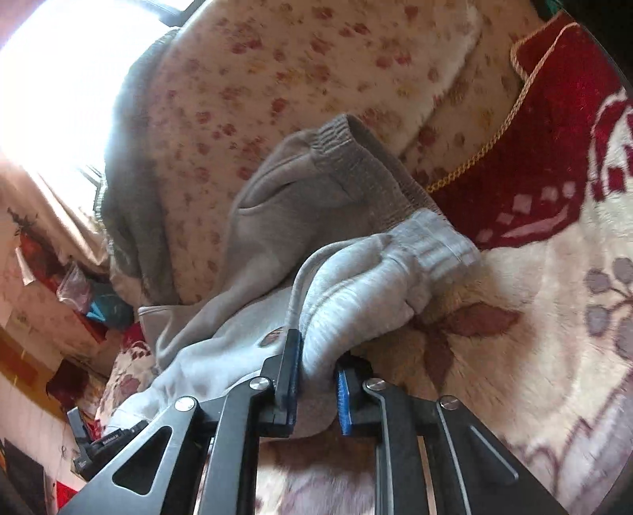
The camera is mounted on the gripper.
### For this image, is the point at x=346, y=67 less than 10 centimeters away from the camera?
no

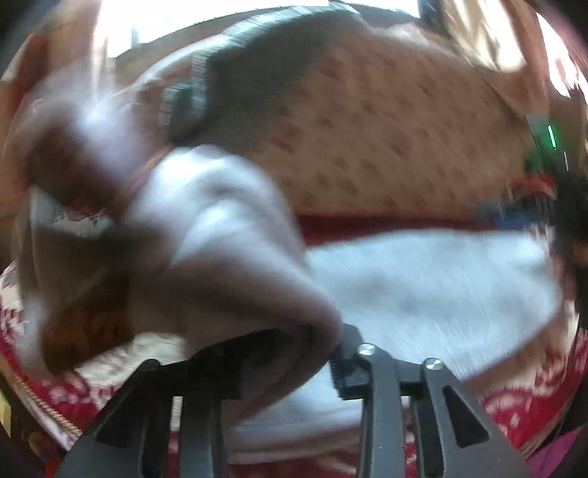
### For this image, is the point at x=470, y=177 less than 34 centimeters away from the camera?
no

